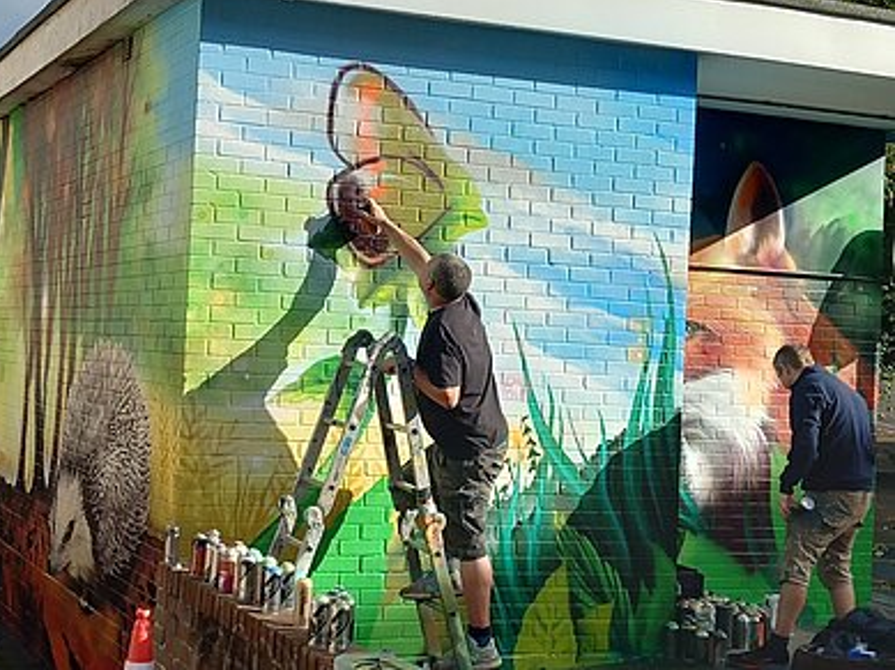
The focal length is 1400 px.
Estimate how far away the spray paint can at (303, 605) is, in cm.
473.0
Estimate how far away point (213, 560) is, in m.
5.447
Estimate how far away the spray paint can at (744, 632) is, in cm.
775.8
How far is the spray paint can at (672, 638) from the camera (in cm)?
712.1
